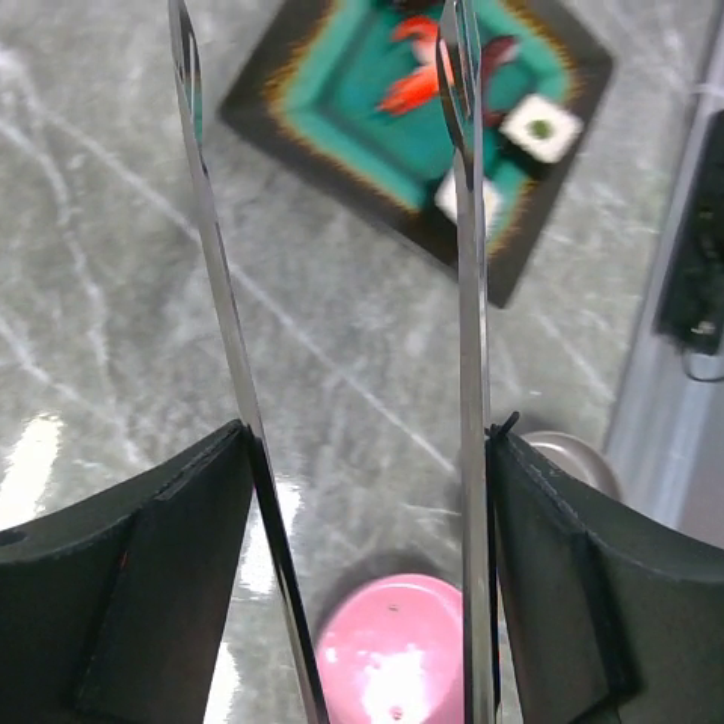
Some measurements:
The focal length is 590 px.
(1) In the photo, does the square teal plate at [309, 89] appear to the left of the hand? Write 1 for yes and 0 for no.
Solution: 1
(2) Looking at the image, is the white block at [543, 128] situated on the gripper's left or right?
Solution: Should be right.
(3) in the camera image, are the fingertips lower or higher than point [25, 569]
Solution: In the camera image, the fingertips appear higher than point [25, 569].
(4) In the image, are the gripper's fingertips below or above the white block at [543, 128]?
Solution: The gripper's fingertips appear below the white block at [543, 128] in the image.
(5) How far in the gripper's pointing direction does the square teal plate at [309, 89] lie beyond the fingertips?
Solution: About 25.3 centimeters along the axis.
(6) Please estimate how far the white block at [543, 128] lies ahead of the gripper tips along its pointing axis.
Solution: 27.5 centimeters forward.
